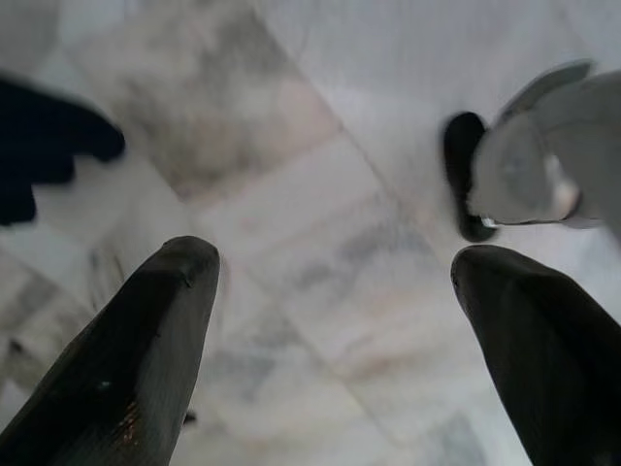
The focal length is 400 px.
Work out how far the spot at x=252, y=68 is from the camera's viewpoint. I need it in centimetres. Answer in a sentence.
Along the camera's viewing axis, the spot at x=252, y=68 is 62.1 cm out.
does the camera sit more than 40 cm from the spot at x=277, y=426
Reply YES or NO.
YES
Is it the case that the spot at x=61, y=245 is closer to the camera than the spot at x=422, y=239? Reply YES or NO.
NO
